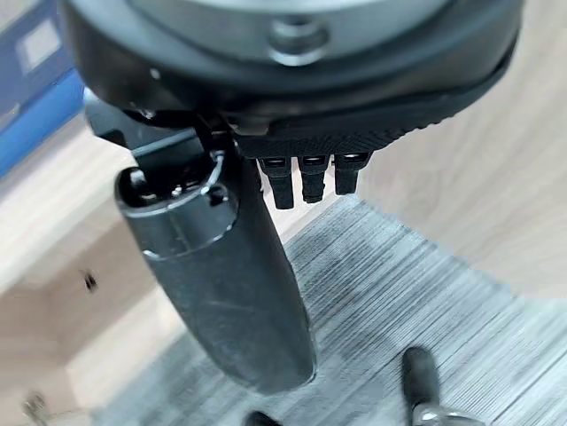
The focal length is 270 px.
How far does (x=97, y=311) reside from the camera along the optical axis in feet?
2.00

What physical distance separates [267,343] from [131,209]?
1.99 inches

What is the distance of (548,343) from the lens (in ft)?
1.63

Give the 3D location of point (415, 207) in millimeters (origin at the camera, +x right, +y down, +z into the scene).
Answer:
(250, -27, 501)

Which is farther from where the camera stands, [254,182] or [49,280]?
[49,280]

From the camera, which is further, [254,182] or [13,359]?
[13,359]

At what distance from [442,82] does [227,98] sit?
0.04m

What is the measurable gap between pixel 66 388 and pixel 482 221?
84.5 centimetres

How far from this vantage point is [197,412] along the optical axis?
578mm

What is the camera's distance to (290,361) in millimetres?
83

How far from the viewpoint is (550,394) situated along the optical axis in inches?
18.49

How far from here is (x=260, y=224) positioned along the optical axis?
0.220ft

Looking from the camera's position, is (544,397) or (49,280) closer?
(544,397)

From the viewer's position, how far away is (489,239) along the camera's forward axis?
43.3cm

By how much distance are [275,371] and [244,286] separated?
0.113ft

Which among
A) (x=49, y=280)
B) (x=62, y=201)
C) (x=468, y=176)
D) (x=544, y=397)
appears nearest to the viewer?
(x=62, y=201)

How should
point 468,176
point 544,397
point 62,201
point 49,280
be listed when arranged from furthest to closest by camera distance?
point 49,280
point 544,397
point 468,176
point 62,201

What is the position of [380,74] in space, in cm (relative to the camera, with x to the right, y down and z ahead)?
(1.7, -2.5, 4.5)

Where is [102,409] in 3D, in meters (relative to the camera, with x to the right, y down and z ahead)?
(-0.374, 0.391, 0.561)

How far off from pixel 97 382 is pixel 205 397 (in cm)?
22.5

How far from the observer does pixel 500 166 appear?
29.6 cm

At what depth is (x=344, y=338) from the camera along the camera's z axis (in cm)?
57.2

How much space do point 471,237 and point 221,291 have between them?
0.53 metres
